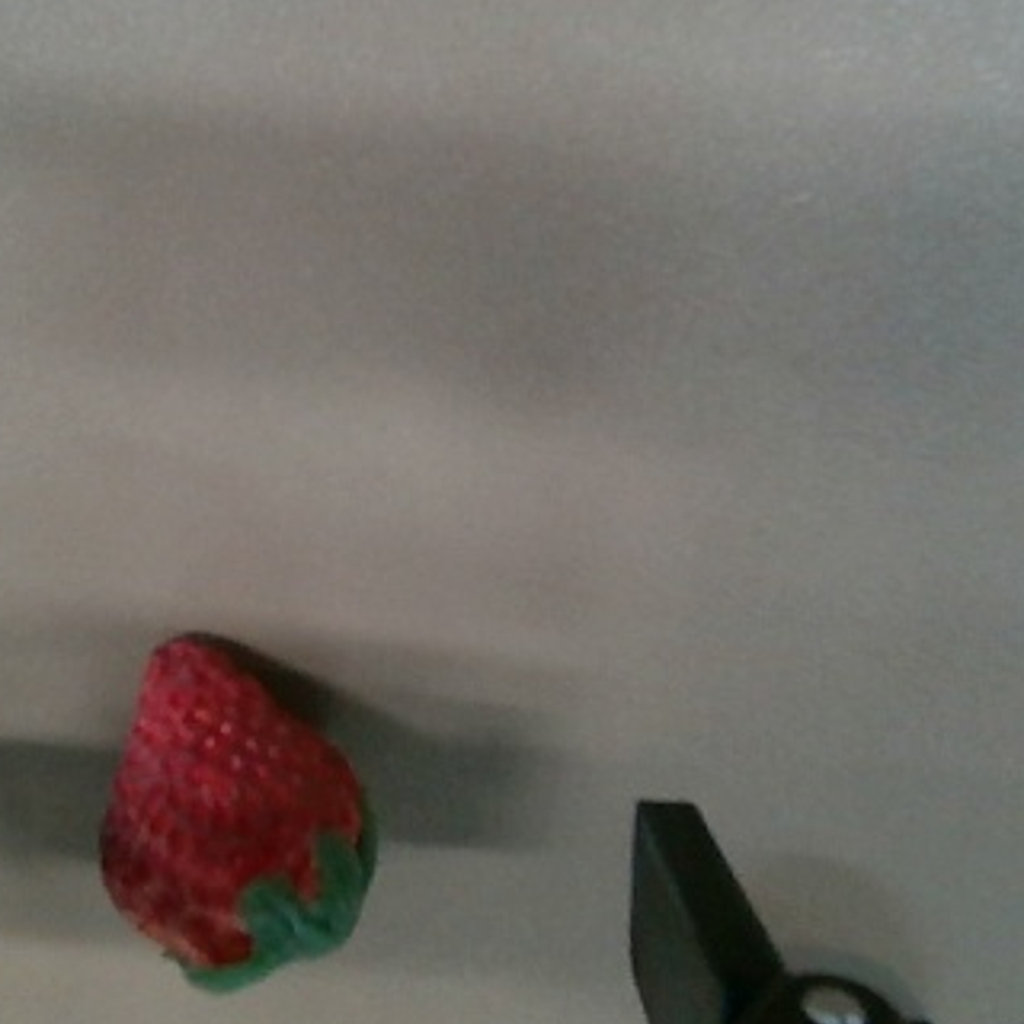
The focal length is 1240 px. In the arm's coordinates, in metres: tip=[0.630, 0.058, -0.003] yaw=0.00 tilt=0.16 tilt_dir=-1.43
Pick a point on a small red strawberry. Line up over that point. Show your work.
Small red strawberry: pixel (238, 840)
Going straight down, the gripper lands at: (288, 830)
Error right in the image ≈ -0.004 m
Error up in the image ≈ 0.016 m
Image right, in the arm's axes = (cos(yaw), sin(yaw)) = (cos(0.00), sin(0.00)) = (1.000, 0.000)
Image up, in the arm's axes = (-sin(yaw), cos(yaw)) = (0.000, 1.000)
Move = error right × image right + error up × image up = -0.004 × (1.000, 0.000) + 0.016 × (0.000, 1.000) = (-0.004, 0.016) m
New position = tip + move = (0.630, 0.058) + (-0.004, 0.016) = (0.626, 0.074) m
Length of the move = √((-0.004)² + 0.016²) = 0.016 m
Already lined up (within 0.02 m)? 0.016 < 0.02, so yes
